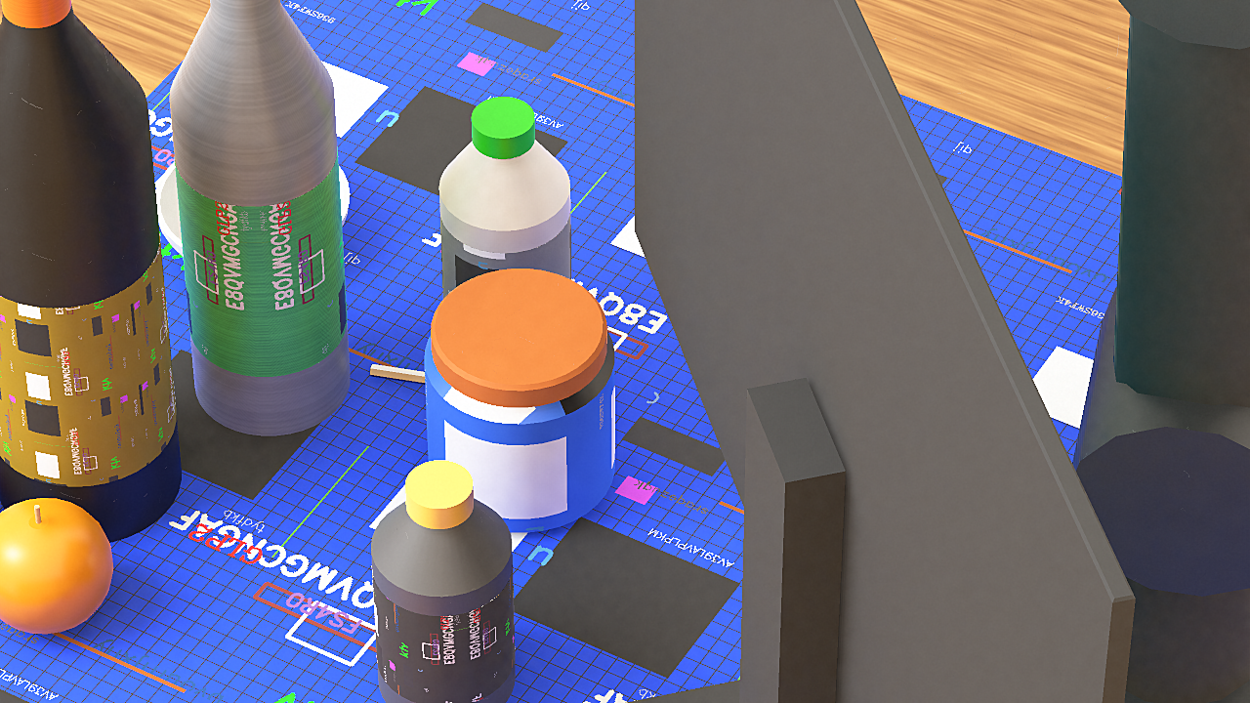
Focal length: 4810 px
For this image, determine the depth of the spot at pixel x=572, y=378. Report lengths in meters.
2.21 metres.
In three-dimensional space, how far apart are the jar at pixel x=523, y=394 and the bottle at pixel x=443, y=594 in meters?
0.13 metres.
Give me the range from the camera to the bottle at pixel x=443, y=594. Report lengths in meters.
2.12 metres.
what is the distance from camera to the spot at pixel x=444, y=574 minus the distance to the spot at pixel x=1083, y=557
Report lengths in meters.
0.52 metres.
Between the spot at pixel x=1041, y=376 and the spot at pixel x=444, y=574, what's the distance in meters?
0.37 metres.
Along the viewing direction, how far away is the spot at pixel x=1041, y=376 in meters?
2.35 metres.
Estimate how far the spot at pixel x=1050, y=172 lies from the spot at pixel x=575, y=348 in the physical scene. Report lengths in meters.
0.35 metres.
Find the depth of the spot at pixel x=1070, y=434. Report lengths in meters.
2.32 metres.
